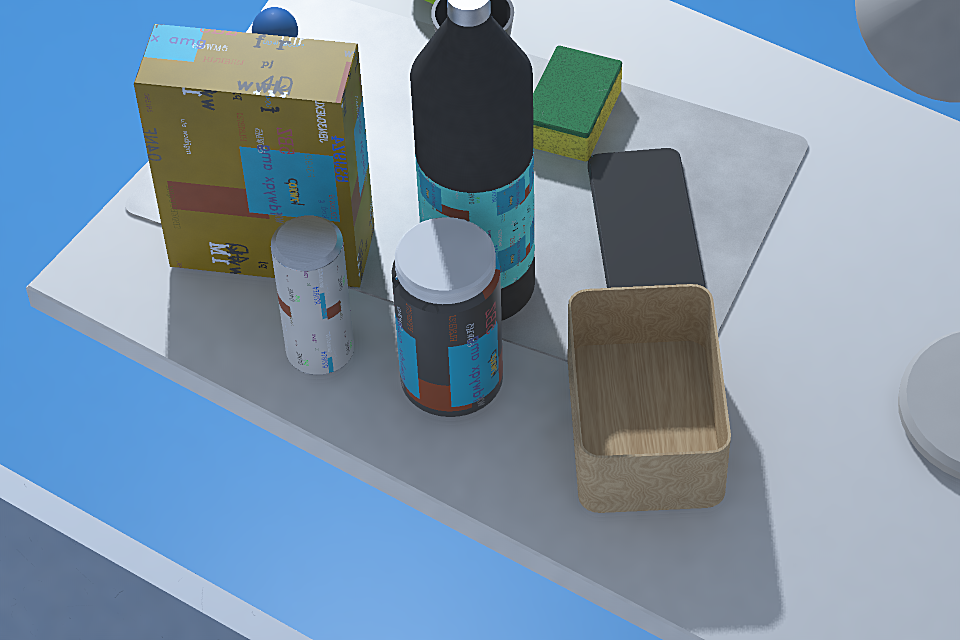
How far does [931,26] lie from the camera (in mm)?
1552

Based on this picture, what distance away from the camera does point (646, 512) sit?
1740mm

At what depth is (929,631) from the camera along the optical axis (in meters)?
1.672

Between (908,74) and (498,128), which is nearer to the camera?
(908,74)

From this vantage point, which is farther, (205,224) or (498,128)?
(205,224)

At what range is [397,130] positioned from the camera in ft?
6.499

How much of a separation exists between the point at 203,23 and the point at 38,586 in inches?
75.50

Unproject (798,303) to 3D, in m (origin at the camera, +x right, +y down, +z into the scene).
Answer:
(0.250, -0.013, 1.859)

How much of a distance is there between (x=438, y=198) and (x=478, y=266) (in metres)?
0.080

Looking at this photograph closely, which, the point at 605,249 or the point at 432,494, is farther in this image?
the point at 605,249

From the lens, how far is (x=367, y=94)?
2.008 meters

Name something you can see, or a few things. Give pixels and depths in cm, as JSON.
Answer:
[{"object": "phone", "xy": [644, 219], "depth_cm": 190.2}, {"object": "sponge", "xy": [574, 101], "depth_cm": 194.9}]

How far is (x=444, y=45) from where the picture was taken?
1.655 metres

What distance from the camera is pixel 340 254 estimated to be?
1735mm

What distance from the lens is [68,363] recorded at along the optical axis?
3.016m

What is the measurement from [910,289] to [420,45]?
0.478 m

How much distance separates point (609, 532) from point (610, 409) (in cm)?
10.7

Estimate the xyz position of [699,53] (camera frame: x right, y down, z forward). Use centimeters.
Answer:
(18.8, -22.8, 203.2)
